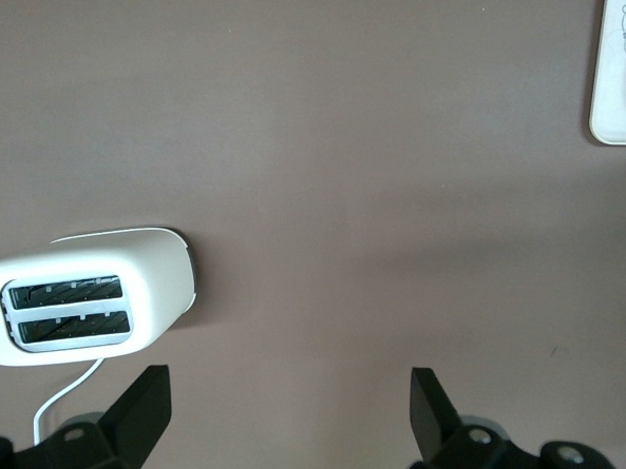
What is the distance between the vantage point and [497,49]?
21.76 inches

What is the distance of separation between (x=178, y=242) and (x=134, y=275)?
13.5cm

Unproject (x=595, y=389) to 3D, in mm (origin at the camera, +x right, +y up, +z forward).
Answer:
(443, -243, 630)

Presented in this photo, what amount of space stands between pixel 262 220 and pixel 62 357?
0.298 meters

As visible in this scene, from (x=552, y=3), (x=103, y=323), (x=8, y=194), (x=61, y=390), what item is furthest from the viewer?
(x=61, y=390)

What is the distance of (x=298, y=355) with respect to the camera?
2.052 feet

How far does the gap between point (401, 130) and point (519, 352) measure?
38.4 cm

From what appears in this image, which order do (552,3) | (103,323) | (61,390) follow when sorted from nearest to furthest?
(103,323)
(552,3)
(61,390)

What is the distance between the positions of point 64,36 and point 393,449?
778mm

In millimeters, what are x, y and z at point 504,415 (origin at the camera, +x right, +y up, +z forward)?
(302, -287, 638)

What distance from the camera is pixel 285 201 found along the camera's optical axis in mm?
589

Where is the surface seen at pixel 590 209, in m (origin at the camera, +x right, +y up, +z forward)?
(0.403, 0.037, 0.586)

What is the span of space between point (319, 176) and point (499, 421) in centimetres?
47.9

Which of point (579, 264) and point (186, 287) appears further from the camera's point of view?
point (579, 264)

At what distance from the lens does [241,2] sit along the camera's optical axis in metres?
0.546

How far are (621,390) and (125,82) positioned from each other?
2.863 feet

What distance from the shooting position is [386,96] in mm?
564

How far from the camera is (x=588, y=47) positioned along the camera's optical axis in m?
0.551

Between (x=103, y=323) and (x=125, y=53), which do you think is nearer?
(x=103, y=323)

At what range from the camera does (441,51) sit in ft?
1.817

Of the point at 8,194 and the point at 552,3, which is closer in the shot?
the point at 552,3

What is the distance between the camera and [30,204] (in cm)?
59.3

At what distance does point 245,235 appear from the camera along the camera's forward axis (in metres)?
0.597
